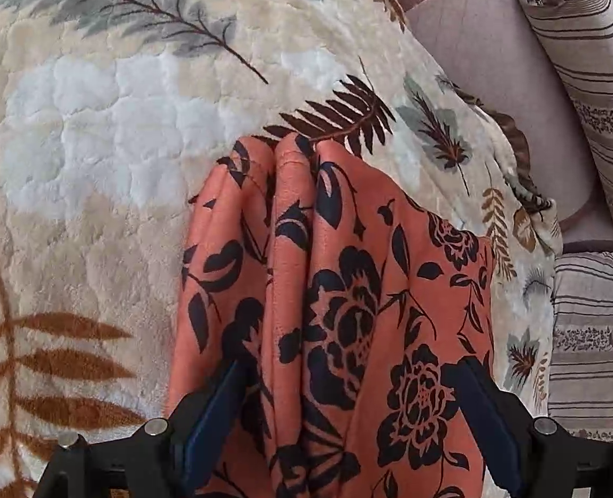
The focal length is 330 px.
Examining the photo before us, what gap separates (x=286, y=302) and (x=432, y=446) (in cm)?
13.0

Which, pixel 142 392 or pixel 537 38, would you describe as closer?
pixel 142 392

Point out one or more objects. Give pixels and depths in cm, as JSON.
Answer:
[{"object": "striped cushion", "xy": [606, 334], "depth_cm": 52.0}, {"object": "striped bolster", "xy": [590, 83], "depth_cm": 30.7}, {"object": "leaf-patterned bedspread", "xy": [82, 163], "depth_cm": 11.1}]

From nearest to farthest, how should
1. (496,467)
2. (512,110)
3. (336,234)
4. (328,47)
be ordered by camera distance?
(496,467), (336,234), (328,47), (512,110)

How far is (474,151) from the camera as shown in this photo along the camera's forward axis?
400 millimetres

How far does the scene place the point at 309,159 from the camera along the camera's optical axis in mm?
149

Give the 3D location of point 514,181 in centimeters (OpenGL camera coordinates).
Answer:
(37.2, 13.1, -50.0)

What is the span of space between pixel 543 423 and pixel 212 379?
0.329ft

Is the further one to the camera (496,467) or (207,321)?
(207,321)

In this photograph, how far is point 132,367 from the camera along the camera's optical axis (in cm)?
11.2

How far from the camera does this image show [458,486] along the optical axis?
152 millimetres

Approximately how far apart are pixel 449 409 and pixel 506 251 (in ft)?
1.159

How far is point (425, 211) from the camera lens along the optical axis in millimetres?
211

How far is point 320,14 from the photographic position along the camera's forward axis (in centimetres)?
22.6

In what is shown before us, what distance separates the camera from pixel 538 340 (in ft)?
1.561

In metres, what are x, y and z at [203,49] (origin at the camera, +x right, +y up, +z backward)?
(-0.062, 0.114, -0.156)

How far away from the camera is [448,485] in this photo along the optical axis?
0.499 ft

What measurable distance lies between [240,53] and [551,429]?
227 millimetres
